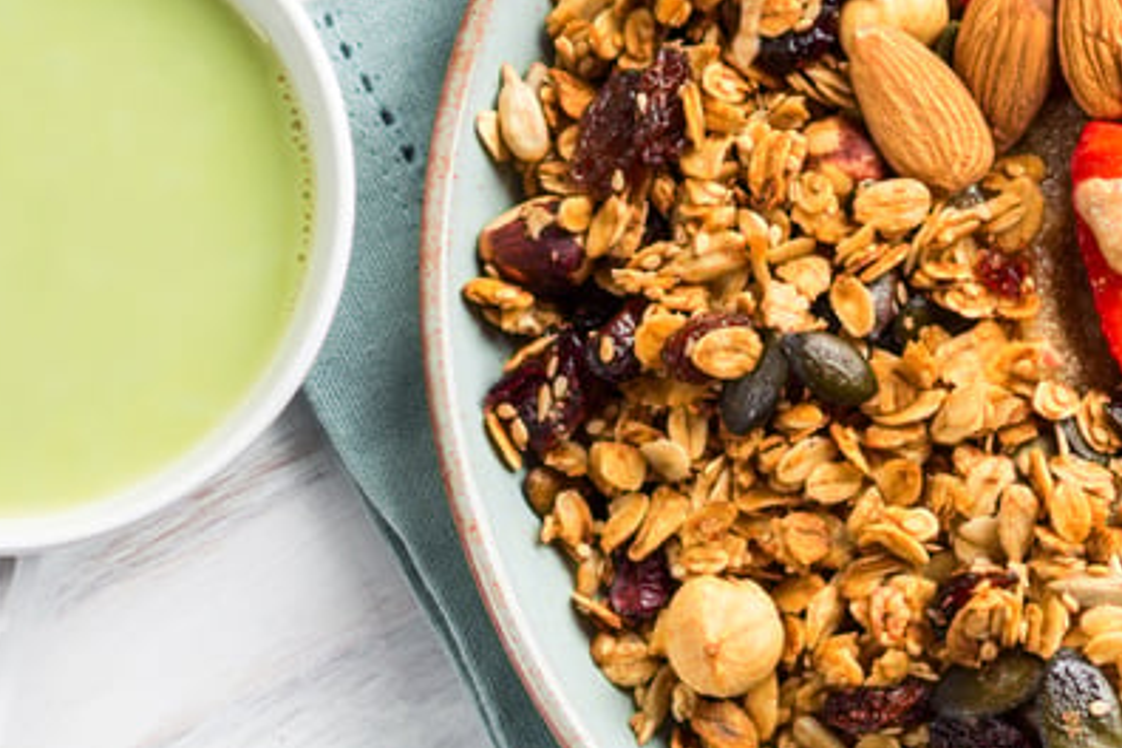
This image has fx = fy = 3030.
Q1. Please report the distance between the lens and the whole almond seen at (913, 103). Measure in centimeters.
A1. 33.9cm

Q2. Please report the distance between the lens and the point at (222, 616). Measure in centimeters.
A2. 37.7cm

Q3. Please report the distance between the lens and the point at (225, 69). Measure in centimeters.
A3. 32.9cm

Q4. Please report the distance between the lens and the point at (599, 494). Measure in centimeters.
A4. 35.1cm

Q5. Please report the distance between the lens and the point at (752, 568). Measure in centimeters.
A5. 34.3cm

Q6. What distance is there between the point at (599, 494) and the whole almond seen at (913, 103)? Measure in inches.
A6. 2.3in

